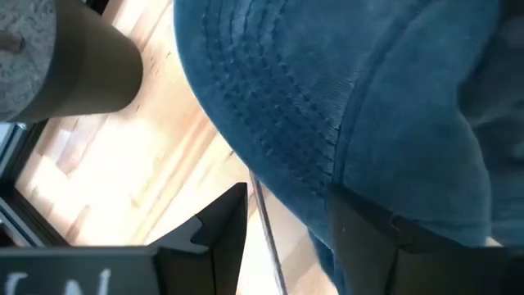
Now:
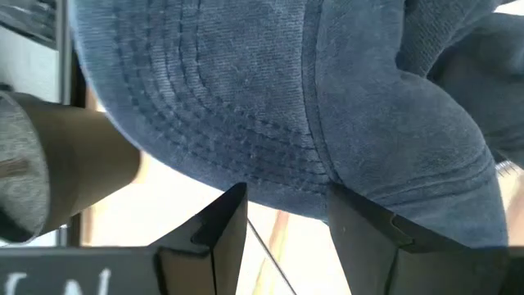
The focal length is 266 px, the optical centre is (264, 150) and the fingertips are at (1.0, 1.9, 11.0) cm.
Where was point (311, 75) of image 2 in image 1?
[368, 77]
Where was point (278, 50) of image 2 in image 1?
[352, 41]
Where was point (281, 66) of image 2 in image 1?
[346, 56]
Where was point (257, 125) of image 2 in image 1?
[298, 98]
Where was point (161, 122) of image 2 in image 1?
[217, 52]
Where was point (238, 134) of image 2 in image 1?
[276, 98]
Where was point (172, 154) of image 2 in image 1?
[207, 87]
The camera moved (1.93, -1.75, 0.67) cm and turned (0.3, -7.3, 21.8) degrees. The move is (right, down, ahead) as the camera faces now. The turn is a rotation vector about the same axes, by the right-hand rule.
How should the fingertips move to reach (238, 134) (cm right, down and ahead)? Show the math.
Same point in image 1: (276, 98)
Lens distortion: small
Corrected for the turn = (276, 98) rotated by (-0.3, 7.3, -21.8) degrees = (289, 92)
Parallax in x = 289 - 238 = 51 px
Pixels from centre = 289 - 264 = 25 px
Depth = (focal length × move right - pixels from centre × move ahead) / parallax = (266 × 1.93 - 25 × 0.67) / 51 = (513.38 - 16.75) / 51 = 496.63 / 51 = 9.7 cm
Right of the camera = (x - centre x) × depth / focal length = (238 - 264) × 9.7 / 266 = -0.9 cm
Down from the camera = (y - centre y) × depth / focal length = (134 - 150) × 9.7 / 266 = -0.6 cm
From the fingertips = (right, down, depth) - fingertips = (-0.9, -0.6, 9.7) - (1.0, 1.9, 11.0) = (-1.9, -2.5, -1.3) cm
If I closed now, would that point be between the fingertips? no
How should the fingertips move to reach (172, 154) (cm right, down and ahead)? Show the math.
Same point in image 1: (207, 87)
Lens distortion: small
Corrected for the turn = (207, 87) rotated by (-0.3, 7.3, -21.8) degrees = (223, 109)
Parallax in x = 223 - 172 = 51 px
Pixels from centre = 223 - 264 = -41 px
Depth = (focal length × move right - pixels from centre × move ahead) / parallax = (266 × 1.93 - (-41) × 0.67) / 51 = (513.38 - (-27.47)) / 51 = 540.85 / 51 = 10.6 cm
Right of the camera = (x - centre x) × depth / focal length = (172 - 264) × 10.6 / 266 = -3.7 cm
Down from the camera = (y - centre y) × depth / focal length = (154 - 150) × 10.6 / 266 = 0.2 cm
From the fingertips = (right, down, depth) - fingertips = (-3.7, 0.2, 10.6) - (1.0, 1.9, 11.0) = (-4.7, -1.7, -0.4) cm
If I closed now, would that point be between the fingertips? maybe
